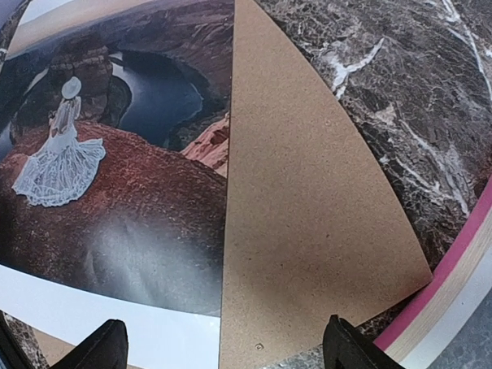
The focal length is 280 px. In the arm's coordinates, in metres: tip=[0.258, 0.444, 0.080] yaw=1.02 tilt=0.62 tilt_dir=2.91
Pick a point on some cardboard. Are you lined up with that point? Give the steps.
Cardboard: pixel (321, 244)
Where the gripper would land if lowered straight down: (249, 300)
Offset right in the picture ~ 0.040 m
Offset up in the picture ~ 0.032 m
Picture right, in the arm's axes = (cos(yaw), sin(yaw)) = (cos(1.02), sin(1.02)) = (0.523, 0.852)
Picture up, in the arm's axes = (-sin(yaw), cos(yaw)) = (-0.852, 0.523)
Move = offset right * picture right + offset up * picture up = 0.040 * (0.523, 0.852) + 0.032 * (-0.852, 0.523) = (-0.006, 0.051) m
New position = tip + move = (0.258, 0.444) + (-0.006, 0.051) = (0.252, 0.495) m
Distance to move = sqrt((-0.006)**2 + 0.051**2) = 0.051 m
Lined up (within 0.02 m)? 0.051 >= 0.02, so no
